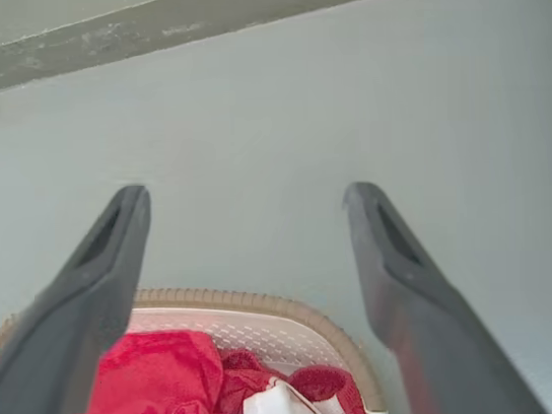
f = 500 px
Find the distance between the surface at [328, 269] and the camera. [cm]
40.8 cm

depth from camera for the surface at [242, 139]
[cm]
48.4 cm

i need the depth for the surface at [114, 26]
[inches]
21.2 in

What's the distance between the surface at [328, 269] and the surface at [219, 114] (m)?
0.201 m

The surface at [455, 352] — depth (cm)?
7.3 cm

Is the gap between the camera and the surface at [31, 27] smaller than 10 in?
no

